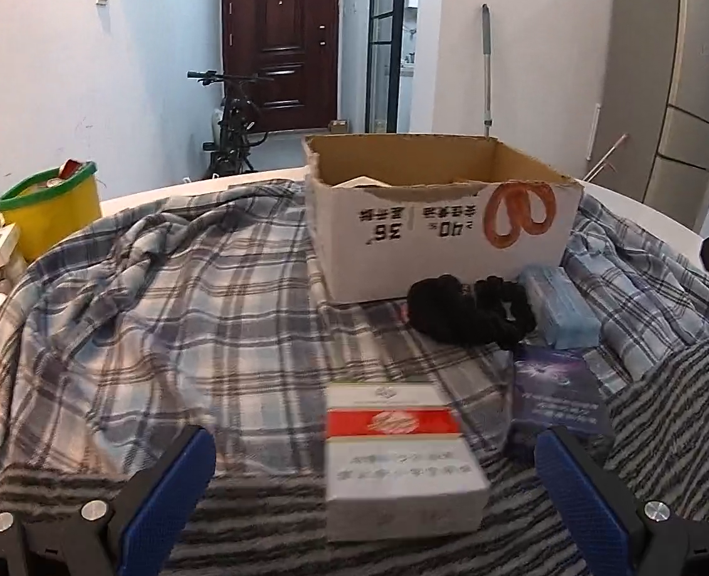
Question: Between the spot at (328, 157) and the spot at (560, 24), how much farther out is the latter? Answer in m.
Answer: 0.95 m

Question: Give me the depth of the spot at (686, 185). Answer in m.
Answer: 1.32 m

Question: The spot at (497, 69) is how far from the camera? Answer in m.
Answer: 1.42 m

Question: Could you figure out which of the spot at (534, 160) and the spot at (346, 10) is farther away?
Answer: the spot at (346, 10)

Question: How far back from the lens is the spot at (440, 87)? Answer in m.
Answer: 1.45 m

Question: Next, the distance between the spot at (686, 185) and the spot at (534, 160). Answer in m.
Answer: 1.80 m

Question: what is distance between the spot at (328, 157) and the spot at (346, 10)
Answer in m.
Answer: 3.79 m

